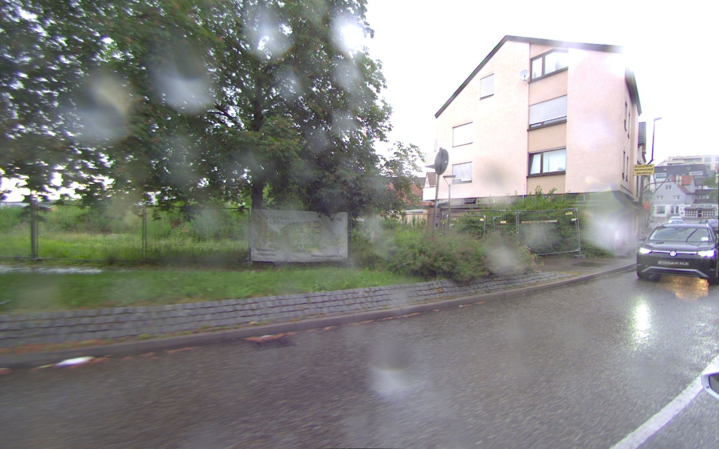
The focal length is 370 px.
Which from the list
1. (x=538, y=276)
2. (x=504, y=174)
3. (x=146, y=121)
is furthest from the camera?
(x=504, y=174)

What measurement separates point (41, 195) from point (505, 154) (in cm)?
2303

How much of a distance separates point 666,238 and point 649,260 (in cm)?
75

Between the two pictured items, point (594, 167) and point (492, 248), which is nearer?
point (492, 248)

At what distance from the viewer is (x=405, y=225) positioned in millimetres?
26588

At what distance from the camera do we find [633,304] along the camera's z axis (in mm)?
7395

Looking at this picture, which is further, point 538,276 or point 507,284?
point 538,276

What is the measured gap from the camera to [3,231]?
1694 cm

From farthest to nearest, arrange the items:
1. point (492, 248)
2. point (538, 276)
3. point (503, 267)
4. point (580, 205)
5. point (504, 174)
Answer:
point (504, 174) → point (580, 205) → point (538, 276) → point (503, 267) → point (492, 248)

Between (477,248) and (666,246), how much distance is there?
22.2ft

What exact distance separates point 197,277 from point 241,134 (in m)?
4.93

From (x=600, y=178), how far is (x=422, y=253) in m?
15.3

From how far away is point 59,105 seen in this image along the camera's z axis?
23.3 ft

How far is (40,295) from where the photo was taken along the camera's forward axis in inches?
191

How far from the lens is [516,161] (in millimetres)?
22797

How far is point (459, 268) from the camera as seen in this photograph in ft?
26.3

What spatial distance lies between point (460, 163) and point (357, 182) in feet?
59.4

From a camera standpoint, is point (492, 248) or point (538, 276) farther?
point (538, 276)

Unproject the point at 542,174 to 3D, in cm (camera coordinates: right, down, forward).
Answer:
(1041, -290, 2127)

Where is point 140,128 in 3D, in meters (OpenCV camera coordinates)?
(-3.80, -1.62, 6.30)

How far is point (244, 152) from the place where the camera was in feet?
35.5

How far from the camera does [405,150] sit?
682 inches

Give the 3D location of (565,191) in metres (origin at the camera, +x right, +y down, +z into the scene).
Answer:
(11.14, -1.87, 20.18)
